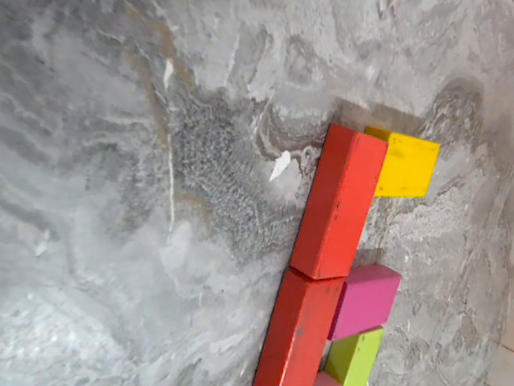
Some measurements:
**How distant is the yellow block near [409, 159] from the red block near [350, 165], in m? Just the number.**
0.056

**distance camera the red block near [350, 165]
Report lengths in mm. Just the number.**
186

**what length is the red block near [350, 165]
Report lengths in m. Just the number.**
0.058

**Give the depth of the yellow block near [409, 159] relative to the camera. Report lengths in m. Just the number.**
0.229

